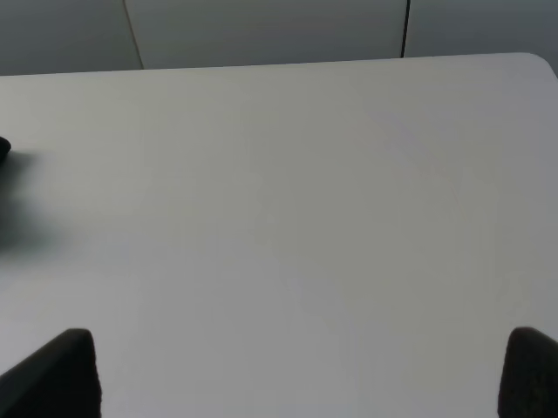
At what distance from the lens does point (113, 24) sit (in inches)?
29.31

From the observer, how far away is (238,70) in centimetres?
66.6

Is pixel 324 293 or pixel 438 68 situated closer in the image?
pixel 324 293

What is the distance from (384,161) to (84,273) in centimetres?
30.3

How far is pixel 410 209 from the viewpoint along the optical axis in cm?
49.2

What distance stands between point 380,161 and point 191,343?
0.853 ft

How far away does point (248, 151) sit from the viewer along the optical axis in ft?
1.827

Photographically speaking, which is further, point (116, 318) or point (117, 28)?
point (117, 28)

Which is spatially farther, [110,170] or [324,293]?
[110,170]

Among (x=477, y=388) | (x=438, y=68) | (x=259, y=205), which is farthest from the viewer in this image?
(x=438, y=68)

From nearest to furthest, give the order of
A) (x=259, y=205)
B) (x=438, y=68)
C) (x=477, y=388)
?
(x=477, y=388) → (x=259, y=205) → (x=438, y=68)

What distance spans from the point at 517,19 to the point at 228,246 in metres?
0.518

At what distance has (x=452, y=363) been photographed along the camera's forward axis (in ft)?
1.285

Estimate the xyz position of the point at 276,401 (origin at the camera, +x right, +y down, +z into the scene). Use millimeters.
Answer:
(-3, 135, 380)

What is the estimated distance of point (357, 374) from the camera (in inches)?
15.35

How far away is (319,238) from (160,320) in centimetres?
15.3

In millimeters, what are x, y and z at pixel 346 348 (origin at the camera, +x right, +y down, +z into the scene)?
(50, 105, 404)

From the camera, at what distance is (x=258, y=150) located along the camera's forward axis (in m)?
0.557

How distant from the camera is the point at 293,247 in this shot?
47.0 cm

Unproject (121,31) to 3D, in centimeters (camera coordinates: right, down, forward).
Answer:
(-22.4, -25.2, 75.2)

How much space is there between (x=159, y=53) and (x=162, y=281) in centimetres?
43.9

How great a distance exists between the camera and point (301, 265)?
0.457m

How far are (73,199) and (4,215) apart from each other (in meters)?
0.065
